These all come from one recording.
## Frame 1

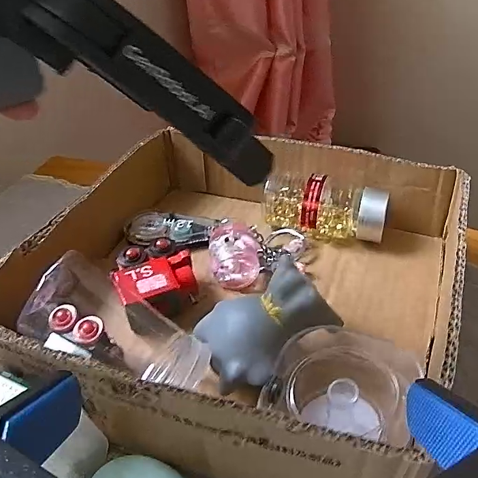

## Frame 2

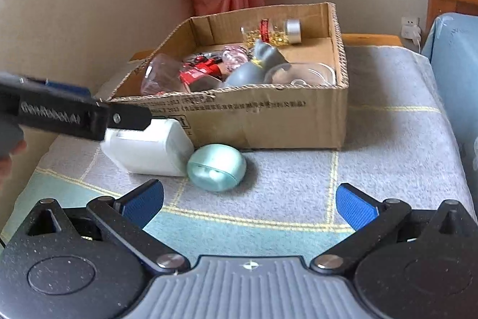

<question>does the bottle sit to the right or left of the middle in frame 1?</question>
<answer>Right</answer>
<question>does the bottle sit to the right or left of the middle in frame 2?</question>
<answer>Left</answer>
